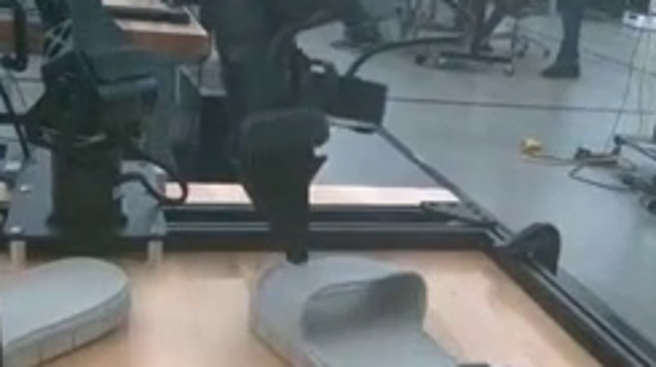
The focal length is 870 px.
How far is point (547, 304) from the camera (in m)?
0.718
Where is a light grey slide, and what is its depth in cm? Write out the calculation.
Position in the image: (341, 304)
Edges: (264, 340), (422, 328)
Span in pixels = sqrt((422 - 264)**2 + (340 - 328)**2) = 158 px
Actual span ~ 11.1 cm
Depth = focal length * actual span / span in pixels = 870 * 11.1 / 158 = 61.1 cm
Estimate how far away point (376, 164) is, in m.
3.519
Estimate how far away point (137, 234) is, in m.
0.696
